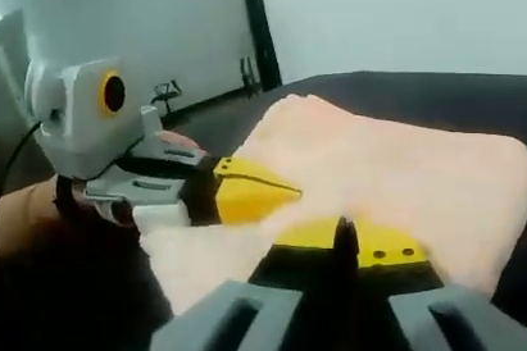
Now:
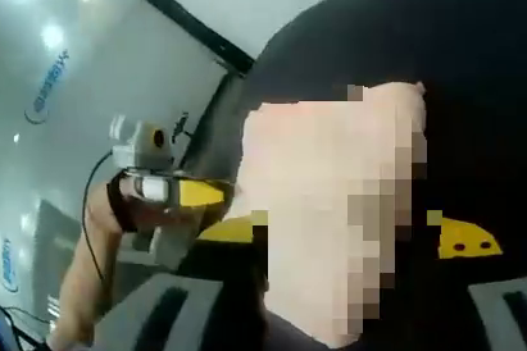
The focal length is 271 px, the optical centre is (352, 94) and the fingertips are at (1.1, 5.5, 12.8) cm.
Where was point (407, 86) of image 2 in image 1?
[517, 143]
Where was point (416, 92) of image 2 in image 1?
[526, 153]
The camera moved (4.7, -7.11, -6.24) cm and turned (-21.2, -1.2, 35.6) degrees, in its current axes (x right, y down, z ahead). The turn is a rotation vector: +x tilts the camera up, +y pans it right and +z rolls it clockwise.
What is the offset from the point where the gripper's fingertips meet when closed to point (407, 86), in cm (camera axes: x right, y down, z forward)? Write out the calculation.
Same point in image 1: (517, 143)
Lens distortion: significant, but it mostly cancels in the depth
Without the rotation = (517, 143) rotated by (21.2, 1.2, -35.6) degrees = (503, -70)
Disparity in y = -70 - 86 = -156 px
Pixels from centre = -70 - 94 = -164 px
Depth = (focal length · move down - pixels from centre · move ahead) / disparity = (271 · (-7.11) - (-164) · (-6.24)) / (-156) = (-1926.81 - 1023.36) / (-156) = -2950.17 / (-156) = 18.9 cm
Right of the camera = (x - centre x) · depth / focal length = (407 - 352) · 18.9 / 271 = 3.8 cm
Down from the camera = (y - centre y) · depth / focal length = (86 - 94) · 18.9 / 271 = -0.6 cm
From the fingertips = (right, down, depth) - fingertips = (3.8, -0.6, 18.9) - (1.1, 5.5, 12.8) = (2.7, -6.1, 6.1) cm
Between the fingers? no
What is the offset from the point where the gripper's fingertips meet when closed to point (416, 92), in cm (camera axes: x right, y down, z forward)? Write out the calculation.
Same point in image 1: (526, 153)
Lens distortion: significant, but it mostly cancels in the depth
Without the rotation = (526, 153) rotated by (21.2, 1.2, -35.6) degrees = (515, -66)
Disparity in y = -66 - 92 = -158 px
Pixels from centre = -66 - 94 = -160 px
Depth = (focal length · move down - pixels from centre · move ahead) / disparity = (271 · (-7.11) - (-160) · (-6.24)) / (-158) = (-1926.81 - 998.4) / (-158) = -2925.21 / (-158) = 18.5 cm
Right of the camera = (x - centre x) · depth / focal length = (416 - 352) · 18.5 / 271 = 4.4 cm
Down from the camera = (y - centre y) · depth / focal length = (92 - 94) · 18.5 / 271 = -0.1 cm
From the fingertips = (right, down, depth) - fingertips = (4.4, -0.1, 18.5) - (1.1, 5.5, 12.8) = (3.3, -5.6, 5.7) cm
Between the fingers? no
